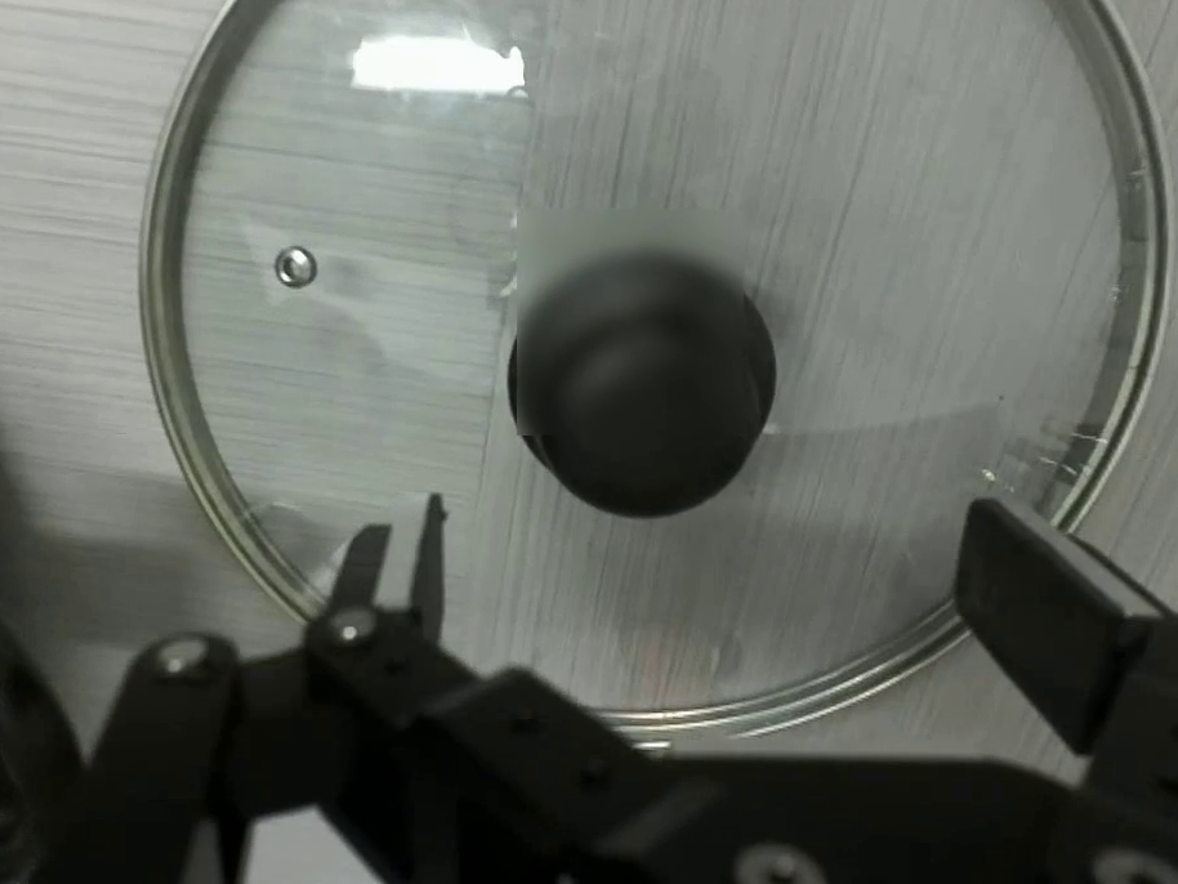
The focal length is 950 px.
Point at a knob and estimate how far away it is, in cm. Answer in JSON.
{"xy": [643, 388], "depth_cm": 20.6}
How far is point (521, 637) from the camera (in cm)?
29.1
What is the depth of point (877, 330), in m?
0.246
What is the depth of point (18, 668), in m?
0.171
